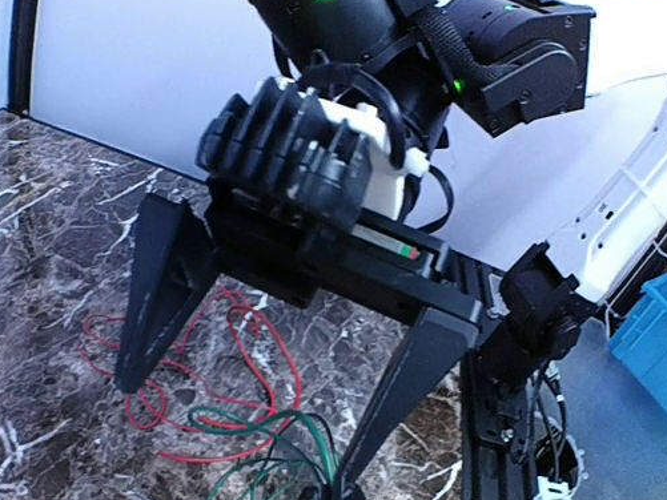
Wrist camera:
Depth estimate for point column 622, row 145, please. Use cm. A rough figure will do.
~53 cm.

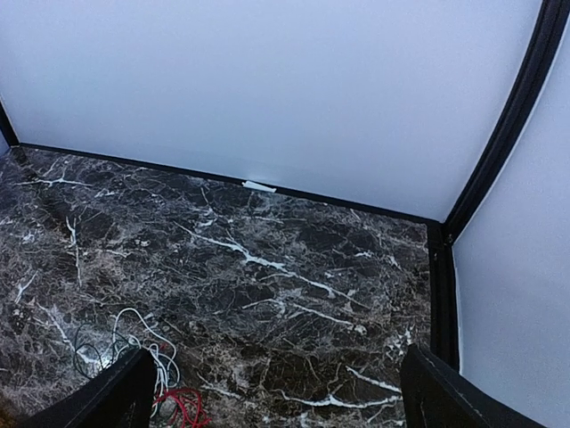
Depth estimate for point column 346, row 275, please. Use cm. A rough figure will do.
~43 cm.

